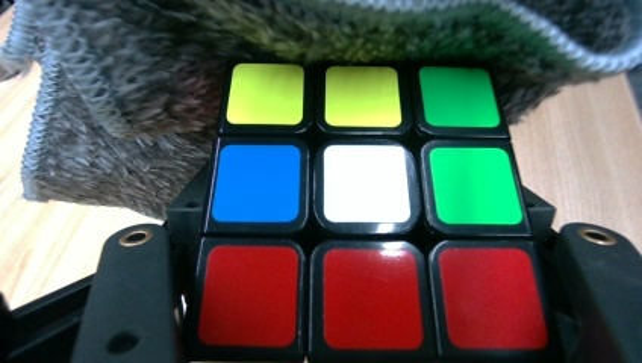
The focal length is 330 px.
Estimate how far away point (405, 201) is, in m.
0.071
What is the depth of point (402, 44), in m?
0.082
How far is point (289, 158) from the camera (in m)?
0.075
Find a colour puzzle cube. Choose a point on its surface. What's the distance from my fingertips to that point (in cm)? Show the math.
Where the fingertips would meet: pixel (350, 200), depth ≈ 11.2 cm
Colour puzzle cube: pixel (368, 262), depth ≈ 6.7 cm
Ahead = object depth − fingertip depth = 6.7 − 11.2 = -4.5 cm
Right of the fingertips ≈ -0.1 cm
Down from the fingertips ≈ 1.0 cm
Distance = √(ahead² + right² + down²) = √((-4.5)² + (-0.1)² + 1.0²) = 4.6 cm
